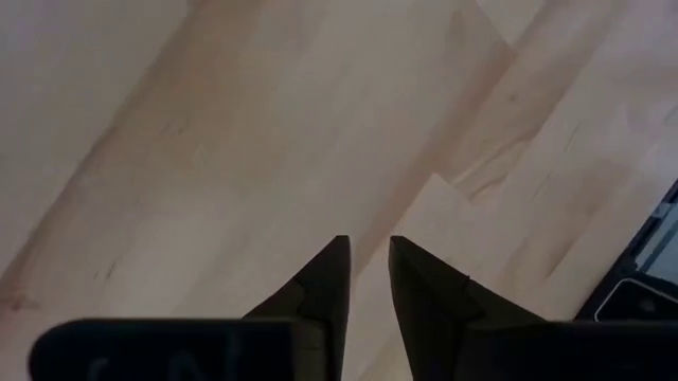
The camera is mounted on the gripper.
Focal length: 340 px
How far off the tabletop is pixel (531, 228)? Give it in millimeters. approximately 0 mm
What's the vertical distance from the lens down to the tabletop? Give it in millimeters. approximately 158 mm
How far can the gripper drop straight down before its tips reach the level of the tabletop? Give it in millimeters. approximately 68 mm
